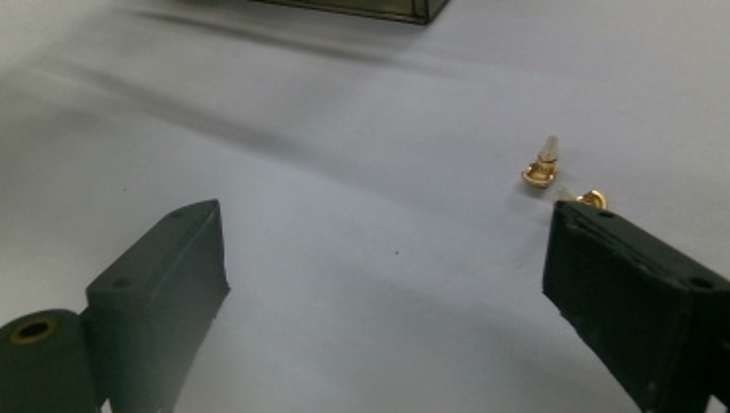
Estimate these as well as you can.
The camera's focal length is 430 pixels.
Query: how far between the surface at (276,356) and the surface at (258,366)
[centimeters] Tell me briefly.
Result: About 0.6 centimetres apart.
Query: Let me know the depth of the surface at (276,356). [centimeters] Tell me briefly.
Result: Close to 13.7 centimetres.
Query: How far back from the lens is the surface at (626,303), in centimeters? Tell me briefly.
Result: I'd estimate 7.2 centimetres.
